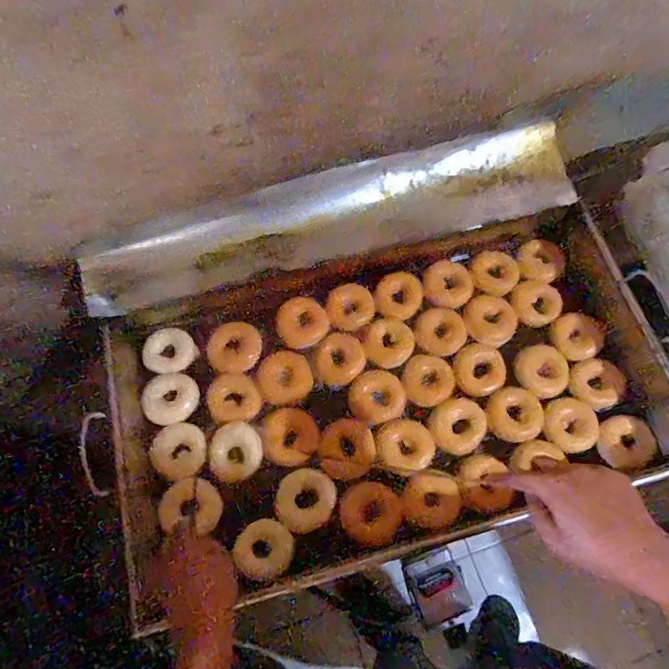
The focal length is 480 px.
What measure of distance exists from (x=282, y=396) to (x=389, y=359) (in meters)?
0.20

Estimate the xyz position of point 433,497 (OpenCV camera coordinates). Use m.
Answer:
(0.161, 0.266, 0.765)

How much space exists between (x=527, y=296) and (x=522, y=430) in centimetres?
25.2

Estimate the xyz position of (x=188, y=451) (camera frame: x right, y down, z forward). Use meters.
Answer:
(-0.239, 0.192, 0.779)

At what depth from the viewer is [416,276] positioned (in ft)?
2.90

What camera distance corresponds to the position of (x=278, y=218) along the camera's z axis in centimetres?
83.2

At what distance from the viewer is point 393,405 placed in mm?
813

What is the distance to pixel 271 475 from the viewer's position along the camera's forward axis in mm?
780

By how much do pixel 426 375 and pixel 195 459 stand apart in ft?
1.35

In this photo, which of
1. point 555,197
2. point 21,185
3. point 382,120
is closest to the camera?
point 21,185

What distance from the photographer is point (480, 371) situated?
33.16 inches

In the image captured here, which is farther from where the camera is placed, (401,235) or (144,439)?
(401,235)

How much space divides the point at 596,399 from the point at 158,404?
2.447 feet

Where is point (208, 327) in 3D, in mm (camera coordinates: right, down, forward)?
(-227, -13, 866)

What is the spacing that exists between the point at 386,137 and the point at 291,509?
2.044ft

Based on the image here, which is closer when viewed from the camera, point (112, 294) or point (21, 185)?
point (21, 185)

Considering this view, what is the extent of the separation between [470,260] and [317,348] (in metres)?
0.33

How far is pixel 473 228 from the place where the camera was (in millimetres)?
881

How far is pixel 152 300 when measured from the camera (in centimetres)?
82.4

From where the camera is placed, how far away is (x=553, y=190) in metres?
0.85

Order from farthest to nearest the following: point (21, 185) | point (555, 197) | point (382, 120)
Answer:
point (555, 197)
point (382, 120)
point (21, 185)

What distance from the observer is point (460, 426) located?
2.579 ft
